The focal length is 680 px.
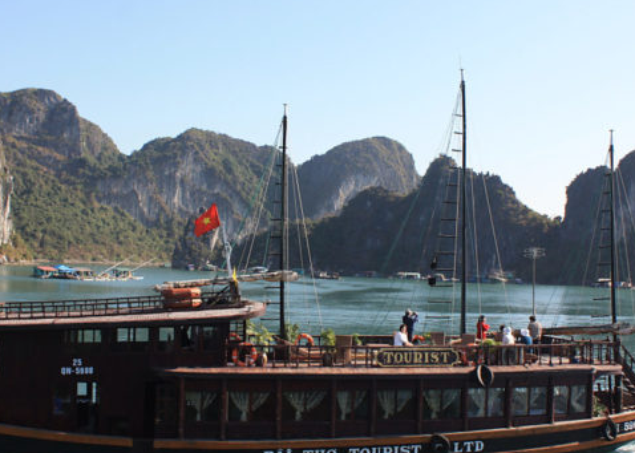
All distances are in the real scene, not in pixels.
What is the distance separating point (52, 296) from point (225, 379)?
61880mm

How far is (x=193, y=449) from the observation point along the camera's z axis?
13709mm

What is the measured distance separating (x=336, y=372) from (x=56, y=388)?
584 cm

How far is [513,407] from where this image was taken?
15392 mm

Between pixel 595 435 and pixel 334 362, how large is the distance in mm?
6780

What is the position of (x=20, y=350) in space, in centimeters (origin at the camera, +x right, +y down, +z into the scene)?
(-621, 259, 1417)

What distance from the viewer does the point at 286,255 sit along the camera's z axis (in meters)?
17.2

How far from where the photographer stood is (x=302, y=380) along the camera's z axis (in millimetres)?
14048

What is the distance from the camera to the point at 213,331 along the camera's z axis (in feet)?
47.1

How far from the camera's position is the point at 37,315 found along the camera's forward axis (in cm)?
1511

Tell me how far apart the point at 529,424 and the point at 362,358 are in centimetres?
420

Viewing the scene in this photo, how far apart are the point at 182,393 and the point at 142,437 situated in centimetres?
135

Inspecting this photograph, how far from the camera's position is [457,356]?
49.2 feet

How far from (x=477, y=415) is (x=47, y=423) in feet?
30.2

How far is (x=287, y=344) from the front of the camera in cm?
1436

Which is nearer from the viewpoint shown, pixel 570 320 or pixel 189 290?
pixel 189 290

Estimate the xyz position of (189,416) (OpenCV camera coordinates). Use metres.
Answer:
(-2.60, 3.86, 13.80)

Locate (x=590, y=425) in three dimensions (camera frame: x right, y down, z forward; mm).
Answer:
(6426, 4701, 16104)

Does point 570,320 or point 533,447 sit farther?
point 570,320

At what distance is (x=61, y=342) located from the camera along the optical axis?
14.2 metres
